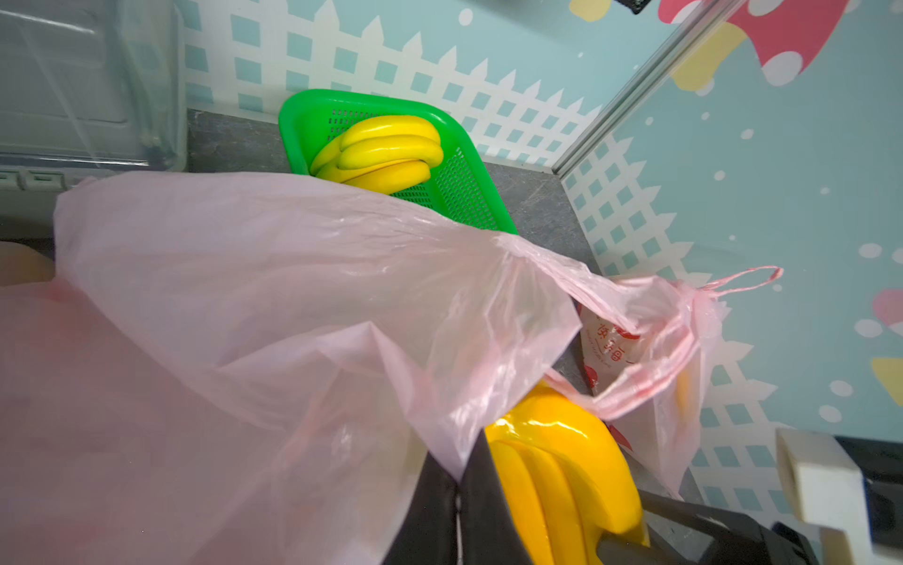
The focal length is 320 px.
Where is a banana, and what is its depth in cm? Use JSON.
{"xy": [371, 151], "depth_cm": 40.2}
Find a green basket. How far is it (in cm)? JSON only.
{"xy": [318, 114], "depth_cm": 40.7}
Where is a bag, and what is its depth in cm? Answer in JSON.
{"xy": [656, 430], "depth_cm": 42.3}
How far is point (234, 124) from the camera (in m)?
0.430
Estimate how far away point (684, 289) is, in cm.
43.8
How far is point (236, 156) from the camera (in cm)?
41.1
